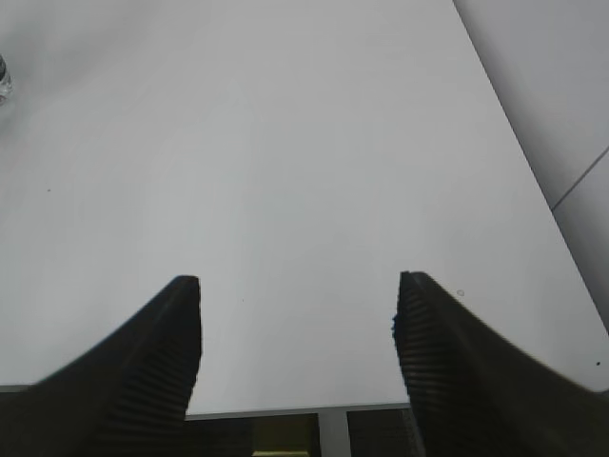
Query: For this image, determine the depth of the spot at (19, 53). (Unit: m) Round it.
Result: 0.50 m or so.
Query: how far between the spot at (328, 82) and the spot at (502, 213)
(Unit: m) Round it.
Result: Estimated: 0.24 m.
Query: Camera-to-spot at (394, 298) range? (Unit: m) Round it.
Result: Around 0.39 m.
